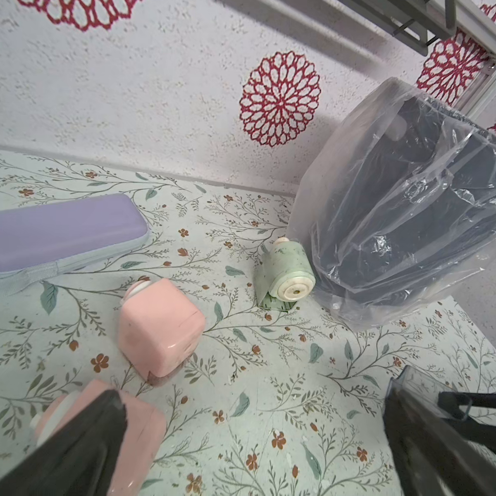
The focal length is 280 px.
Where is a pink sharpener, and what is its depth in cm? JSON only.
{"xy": [160, 321], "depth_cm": 24.1}
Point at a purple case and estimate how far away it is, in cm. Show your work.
Location: (36, 242)
Opposite edges: (46, 204), (57, 274)
Apparent size = √((57 − 46)² + (274 − 204)²) = 71 px
Physical size ≈ 7.5 cm
Depth = focal length × physical size / apparent size = 280 × 7.5 / 71 = 29.6 cm
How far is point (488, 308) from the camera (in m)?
0.623
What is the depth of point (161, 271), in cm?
37.0
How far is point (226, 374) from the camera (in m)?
0.312
